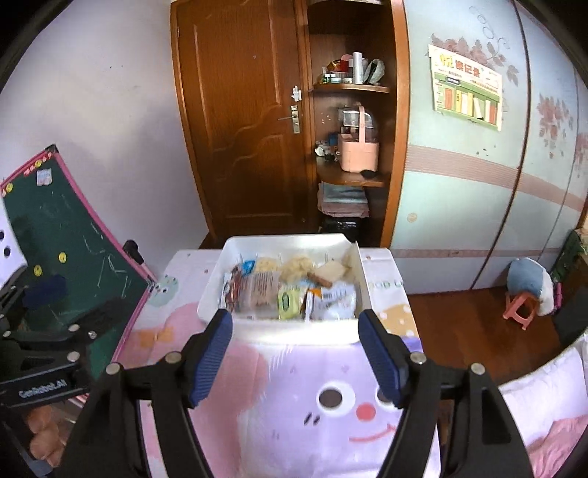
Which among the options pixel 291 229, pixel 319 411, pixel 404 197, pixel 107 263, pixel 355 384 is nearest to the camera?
pixel 319 411

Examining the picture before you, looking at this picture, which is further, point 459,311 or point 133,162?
point 459,311

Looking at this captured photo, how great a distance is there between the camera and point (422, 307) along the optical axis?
119.0cm

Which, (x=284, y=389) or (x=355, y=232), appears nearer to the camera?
(x=284, y=389)

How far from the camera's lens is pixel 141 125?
872 millimetres

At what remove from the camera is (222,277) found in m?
0.490

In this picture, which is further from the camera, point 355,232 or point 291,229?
point 291,229

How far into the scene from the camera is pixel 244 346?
40.4 centimetres

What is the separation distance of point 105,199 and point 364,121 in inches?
47.59

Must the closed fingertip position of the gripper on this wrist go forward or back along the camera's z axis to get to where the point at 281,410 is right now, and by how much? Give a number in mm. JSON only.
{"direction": "forward", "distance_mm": 175}

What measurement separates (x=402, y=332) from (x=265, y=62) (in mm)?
1512

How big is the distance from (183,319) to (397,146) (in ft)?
2.929

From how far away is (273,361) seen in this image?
1.244 ft

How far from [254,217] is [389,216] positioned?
1.106 meters

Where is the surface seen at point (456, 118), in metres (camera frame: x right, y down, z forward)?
(0.651, -0.539, 0.603)

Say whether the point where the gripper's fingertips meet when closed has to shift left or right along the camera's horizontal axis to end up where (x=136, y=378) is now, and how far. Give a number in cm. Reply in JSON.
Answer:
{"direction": "left", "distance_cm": 6.1}

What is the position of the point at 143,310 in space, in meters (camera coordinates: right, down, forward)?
(-0.398, 0.149, 0.479)

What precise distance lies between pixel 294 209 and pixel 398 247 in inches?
33.85

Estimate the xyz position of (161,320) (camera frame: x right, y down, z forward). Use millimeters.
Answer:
(-322, 162, 456)

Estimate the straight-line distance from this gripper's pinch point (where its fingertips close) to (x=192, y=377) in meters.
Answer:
0.075

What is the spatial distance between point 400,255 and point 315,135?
0.894m

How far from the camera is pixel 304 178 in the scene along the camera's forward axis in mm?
1497

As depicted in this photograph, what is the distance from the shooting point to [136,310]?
0.634 metres

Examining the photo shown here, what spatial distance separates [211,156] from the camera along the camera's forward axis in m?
1.437

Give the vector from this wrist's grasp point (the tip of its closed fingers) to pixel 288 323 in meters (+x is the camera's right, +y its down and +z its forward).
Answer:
(-0.011, 0.077, 0.220)

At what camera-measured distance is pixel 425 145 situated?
70.7 cm

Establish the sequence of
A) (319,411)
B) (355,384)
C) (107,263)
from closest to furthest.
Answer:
(319,411), (355,384), (107,263)
